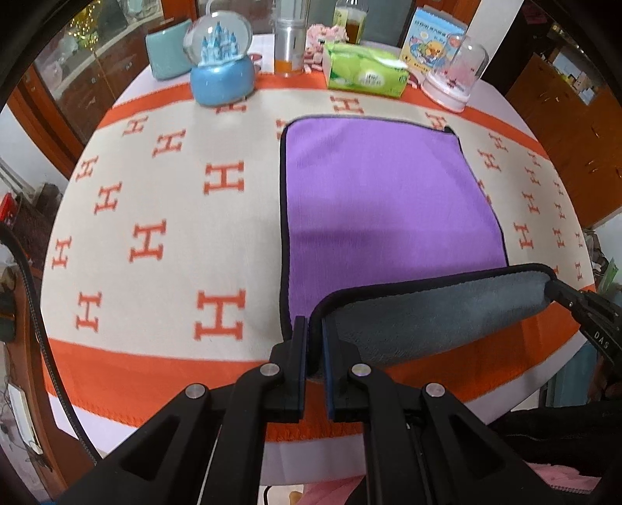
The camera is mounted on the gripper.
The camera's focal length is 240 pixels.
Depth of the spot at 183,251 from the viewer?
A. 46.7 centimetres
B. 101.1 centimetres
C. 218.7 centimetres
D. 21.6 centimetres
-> D. 21.6 centimetres
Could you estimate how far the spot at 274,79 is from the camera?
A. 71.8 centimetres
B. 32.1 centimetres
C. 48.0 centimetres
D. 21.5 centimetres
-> B. 32.1 centimetres
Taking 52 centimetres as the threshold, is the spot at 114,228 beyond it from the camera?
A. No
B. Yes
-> A. No
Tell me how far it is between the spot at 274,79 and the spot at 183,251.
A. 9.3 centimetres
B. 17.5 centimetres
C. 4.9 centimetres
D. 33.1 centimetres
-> D. 33.1 centimetres
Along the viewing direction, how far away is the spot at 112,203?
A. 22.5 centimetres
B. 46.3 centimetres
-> A. 22.5 centimetres
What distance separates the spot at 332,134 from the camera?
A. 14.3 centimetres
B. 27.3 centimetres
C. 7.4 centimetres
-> B. 27.3 centimetres
